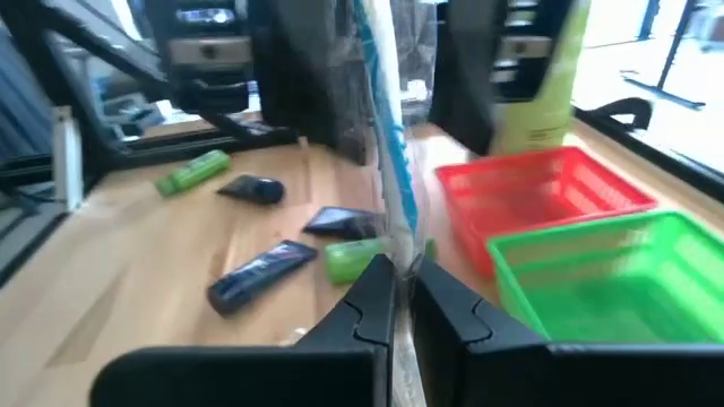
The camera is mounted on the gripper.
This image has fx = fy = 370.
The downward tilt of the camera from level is 34 degrees.
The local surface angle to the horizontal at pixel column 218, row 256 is 0 degrees.
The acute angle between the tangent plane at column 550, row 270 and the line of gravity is 13 degrees.
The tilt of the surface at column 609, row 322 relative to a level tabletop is 0 degrees.
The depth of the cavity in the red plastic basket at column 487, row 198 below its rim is 0.05 m.
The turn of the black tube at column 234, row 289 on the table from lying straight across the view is 59 degrees.
